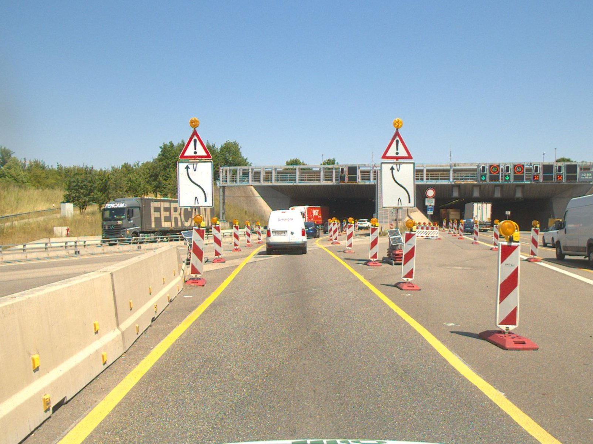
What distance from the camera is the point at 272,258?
76.0 feet

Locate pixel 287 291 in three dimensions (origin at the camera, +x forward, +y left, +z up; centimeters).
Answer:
(1307, 21, -145)

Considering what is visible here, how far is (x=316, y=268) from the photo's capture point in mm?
18814

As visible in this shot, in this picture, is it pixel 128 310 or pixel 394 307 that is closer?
pixel 128 310

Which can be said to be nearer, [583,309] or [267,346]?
[267,346]

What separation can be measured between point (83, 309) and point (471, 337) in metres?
5.03

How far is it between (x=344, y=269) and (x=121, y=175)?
65084 mm

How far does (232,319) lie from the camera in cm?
944

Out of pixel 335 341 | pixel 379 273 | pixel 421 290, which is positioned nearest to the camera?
pixel 335 341

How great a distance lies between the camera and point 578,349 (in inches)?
291

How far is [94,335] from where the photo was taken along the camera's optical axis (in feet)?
19.2

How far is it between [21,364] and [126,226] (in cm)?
4843

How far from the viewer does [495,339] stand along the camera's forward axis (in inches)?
305

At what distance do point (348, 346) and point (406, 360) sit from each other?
0.80 m

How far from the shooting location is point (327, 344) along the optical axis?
24.8ft

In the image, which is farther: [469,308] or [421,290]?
[421,290]

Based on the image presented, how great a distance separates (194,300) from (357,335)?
14.2ft

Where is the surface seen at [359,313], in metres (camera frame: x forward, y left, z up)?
(10.08, -1.06, -1.48)

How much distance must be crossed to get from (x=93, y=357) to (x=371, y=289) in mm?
8608

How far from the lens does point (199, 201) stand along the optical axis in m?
21.5

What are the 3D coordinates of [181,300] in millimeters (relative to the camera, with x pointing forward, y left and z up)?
(11405, 2188, -1419)

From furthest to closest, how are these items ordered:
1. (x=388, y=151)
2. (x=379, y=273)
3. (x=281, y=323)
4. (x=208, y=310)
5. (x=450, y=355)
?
(x=388, y=151) → (x=379, y=273) → (x=208, y=310) → (x=281, y=323) → (x=450, y=355)

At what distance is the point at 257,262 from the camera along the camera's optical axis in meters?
21.1
